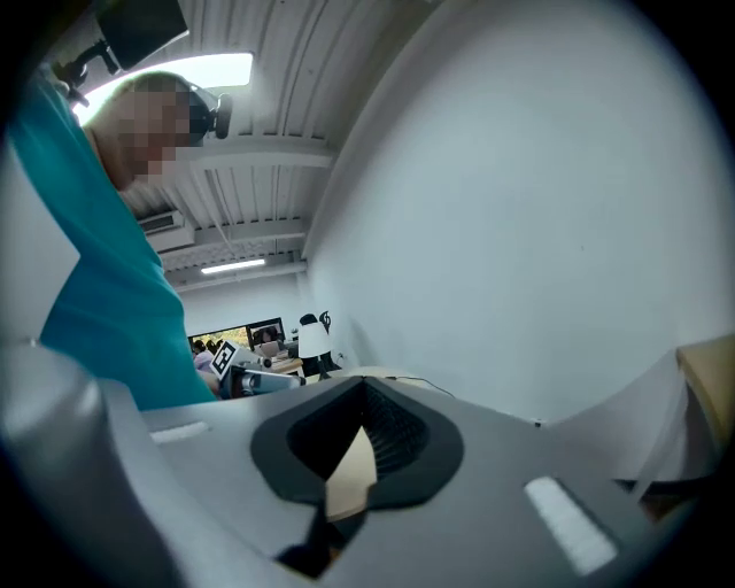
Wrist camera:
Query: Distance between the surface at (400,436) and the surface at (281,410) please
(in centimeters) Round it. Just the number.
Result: 6
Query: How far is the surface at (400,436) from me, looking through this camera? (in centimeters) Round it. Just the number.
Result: 7
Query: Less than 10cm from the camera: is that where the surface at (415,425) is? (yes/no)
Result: yes
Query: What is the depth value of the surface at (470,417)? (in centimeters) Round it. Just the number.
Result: 6
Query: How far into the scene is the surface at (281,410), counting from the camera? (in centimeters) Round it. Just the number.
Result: 6
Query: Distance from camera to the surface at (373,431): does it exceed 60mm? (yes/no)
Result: yes
